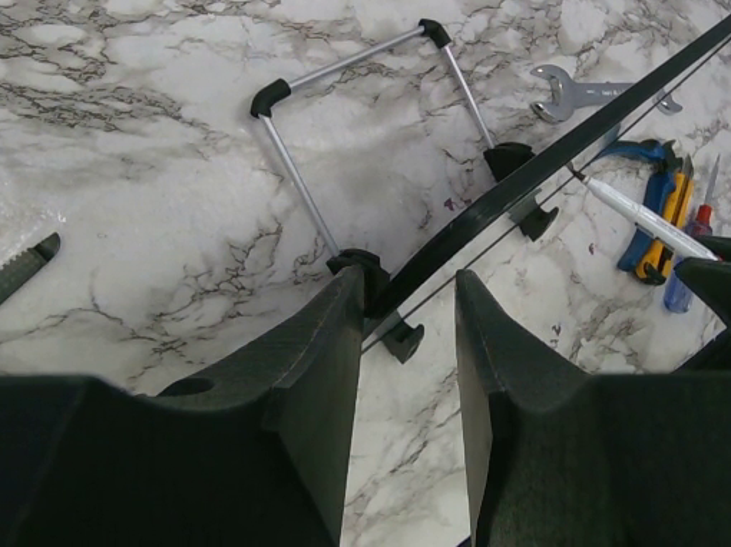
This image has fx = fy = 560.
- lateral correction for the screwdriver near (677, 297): Right
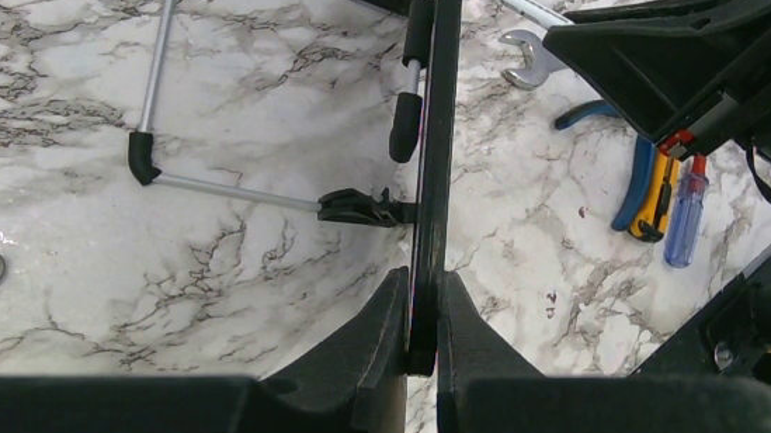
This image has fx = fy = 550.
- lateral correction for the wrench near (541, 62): Right
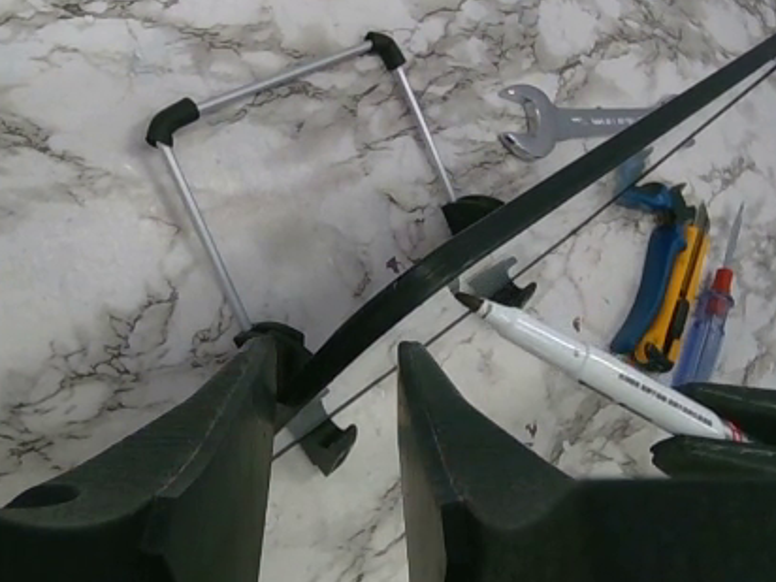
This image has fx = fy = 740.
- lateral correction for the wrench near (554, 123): Right
